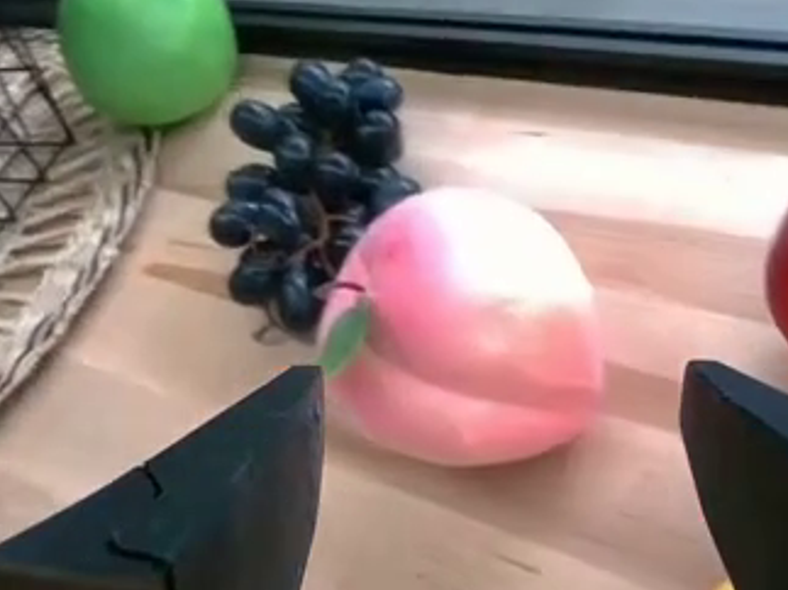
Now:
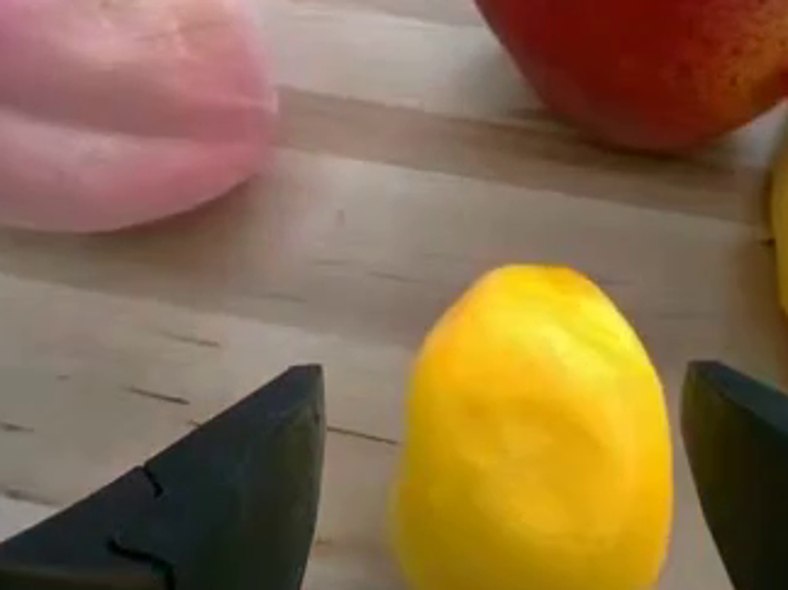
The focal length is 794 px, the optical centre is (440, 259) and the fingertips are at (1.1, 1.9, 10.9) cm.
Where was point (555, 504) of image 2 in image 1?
out of view
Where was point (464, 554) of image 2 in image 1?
out of view
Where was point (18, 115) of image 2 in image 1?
[431, 385]
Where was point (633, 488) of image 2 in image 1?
out of view
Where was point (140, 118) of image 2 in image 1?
[508, 392]
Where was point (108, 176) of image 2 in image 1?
[480, 430]
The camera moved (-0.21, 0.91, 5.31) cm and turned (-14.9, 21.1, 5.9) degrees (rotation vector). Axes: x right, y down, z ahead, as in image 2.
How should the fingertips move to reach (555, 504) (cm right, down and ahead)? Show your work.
Match in image 1: out of view, so can't triangulate
Depth by eye ≈ 12.0 cm
Right of the camera = (x − centre x) × depth / focal length = (555 − 440) × 12.0 / 794 = 1.7 cm
Down from the camera = (y − centre y) × depth / focal length = (504 − 259) × 12.0 / 794 = 3.7 cm
From the fingertips = (right, down, depth) − fingertips = (1.7, 3.7, 12.0) − (1.1, 1.9, 10.9) = (0.6, 1.8, 1.1) cm
Between the fingers? no
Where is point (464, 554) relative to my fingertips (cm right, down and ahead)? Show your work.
Match in image 1: out of view, so can't triangulate
Depth by eye ≈ 12.1 cm
Right of the camera = (x − centre x) × depth / focal length = (464 − 440) × 12.1 / 794 = 0.4 cm
Down from the camera = (y − centre y) × depth / focal length = (554 − 259) × 12.1 / 794 = 4.5 cm
From the fingertips = (right, down, depth) − fingertips = (0.4, 4.5, 12.1) − (1.1, 1.9, 10.9) = (-0.7, 2.6, 1.2) cm
Between the fingers? no
